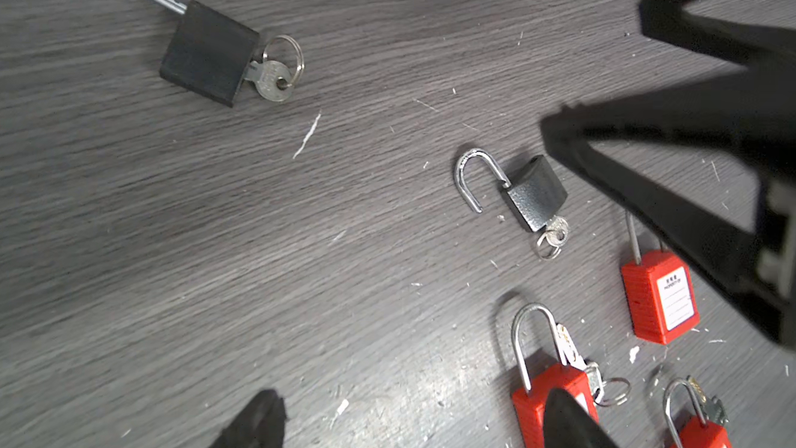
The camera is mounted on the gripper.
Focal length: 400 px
(1) Would tapping the small black padlock at [215, 49] from the right move it closer to the middle of the image?
Solution: No.
(2) Suppose the lens faces north horizontally: is the small grey padlock at [535, 192] more to the west or east of the image centre?
Solution: East.
(3) Shove the small black padlock at [215, 49] toward the small grey padlock at [535, 192]: does it go left or right in this picture?
Solution: Right.
(4) If y increases upward from the bottom of the image, is the y of the small black padlock at [215, 49] minus the y of the small grey padlock at [535, 192] positive or negative?
Solution: Positive.
